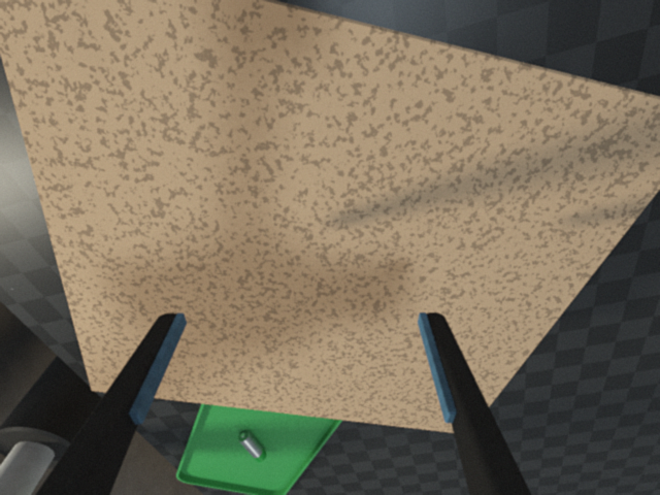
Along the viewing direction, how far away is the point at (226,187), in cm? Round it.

14

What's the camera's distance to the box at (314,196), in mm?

143

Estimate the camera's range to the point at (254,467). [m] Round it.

0.46

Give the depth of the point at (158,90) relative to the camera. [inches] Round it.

5

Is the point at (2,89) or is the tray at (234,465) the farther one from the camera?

tray at (234,465)

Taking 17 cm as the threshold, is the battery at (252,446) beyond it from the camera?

yes

